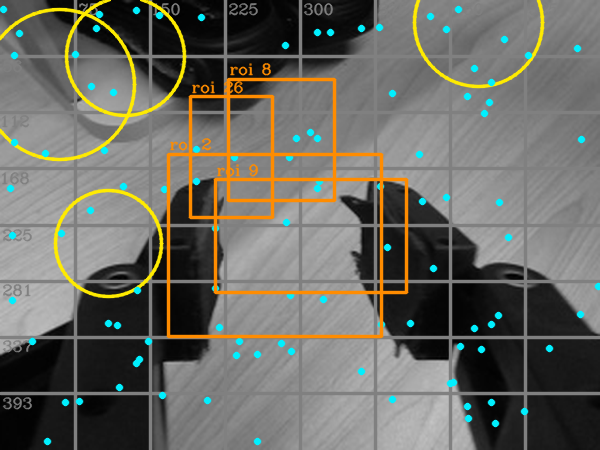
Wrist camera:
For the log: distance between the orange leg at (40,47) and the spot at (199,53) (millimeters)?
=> 75 mm
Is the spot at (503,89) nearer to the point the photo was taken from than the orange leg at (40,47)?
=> no
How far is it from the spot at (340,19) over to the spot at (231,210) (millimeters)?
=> 132 mm
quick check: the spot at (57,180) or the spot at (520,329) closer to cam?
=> the spot at (520,329)
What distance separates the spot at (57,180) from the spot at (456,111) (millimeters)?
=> 231 mm
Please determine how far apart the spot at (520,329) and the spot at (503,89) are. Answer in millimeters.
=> 259 mm
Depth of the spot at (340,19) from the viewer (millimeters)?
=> 237 mm
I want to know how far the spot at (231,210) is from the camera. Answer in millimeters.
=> 195 mm
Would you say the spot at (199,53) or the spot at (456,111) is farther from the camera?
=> the spot at (456,111)
